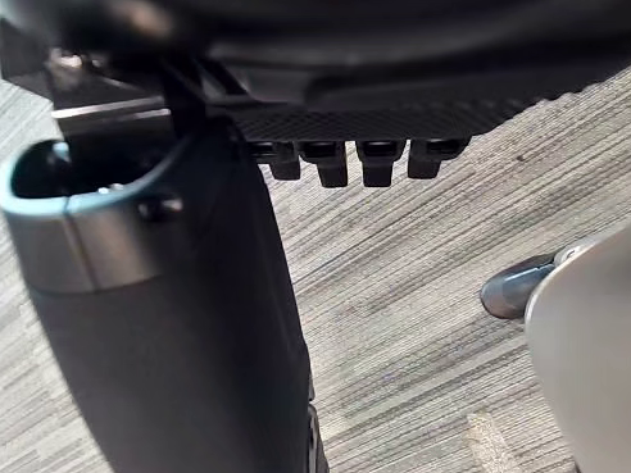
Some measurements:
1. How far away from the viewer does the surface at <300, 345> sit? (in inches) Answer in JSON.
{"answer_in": 3.6}
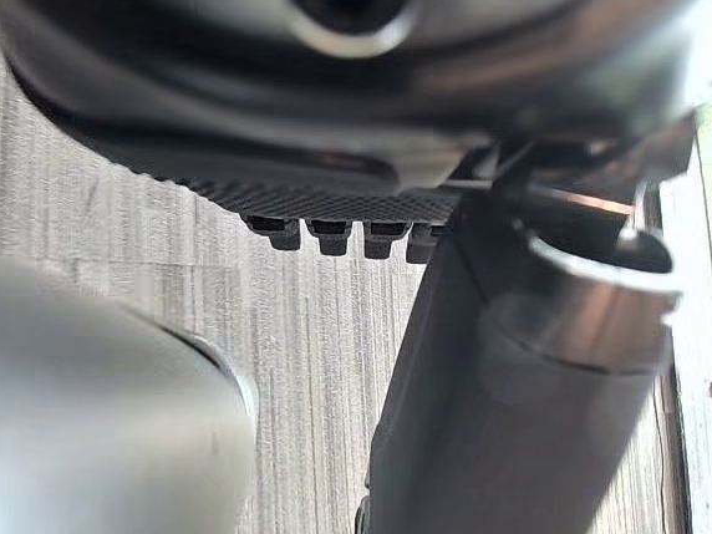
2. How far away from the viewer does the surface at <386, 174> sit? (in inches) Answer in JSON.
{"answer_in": 2.3}
